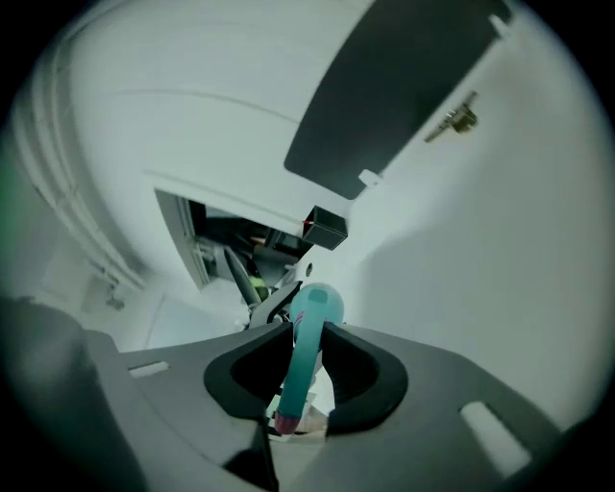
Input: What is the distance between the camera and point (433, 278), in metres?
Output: 0.177
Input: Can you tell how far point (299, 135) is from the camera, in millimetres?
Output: 279
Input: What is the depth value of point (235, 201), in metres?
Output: 0.691
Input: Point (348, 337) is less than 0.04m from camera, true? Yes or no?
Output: No
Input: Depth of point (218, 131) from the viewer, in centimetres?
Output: 43.1
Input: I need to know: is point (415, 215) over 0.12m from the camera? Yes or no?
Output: Yes
